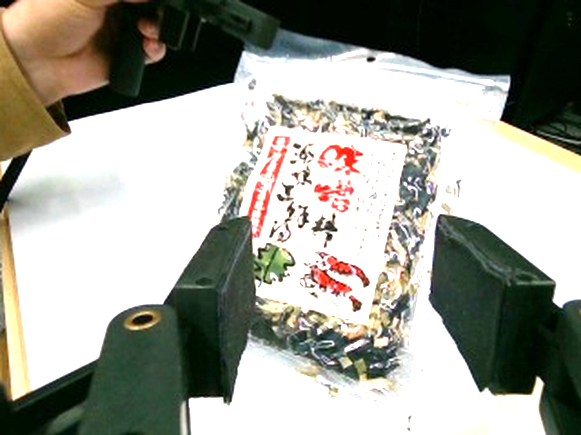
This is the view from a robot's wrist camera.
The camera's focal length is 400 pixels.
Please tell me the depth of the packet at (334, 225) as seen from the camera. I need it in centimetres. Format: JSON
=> {"estimate_cm": 24.2}
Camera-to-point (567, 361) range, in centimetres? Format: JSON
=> {"estimate_cm": 6.0}
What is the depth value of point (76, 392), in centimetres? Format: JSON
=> {"estimate_cm": 6.4}
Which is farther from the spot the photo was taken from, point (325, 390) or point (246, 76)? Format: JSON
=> {"estimate": "point (246, 76)"}
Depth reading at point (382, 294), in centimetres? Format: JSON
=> {"estimate_cm": 22.3}
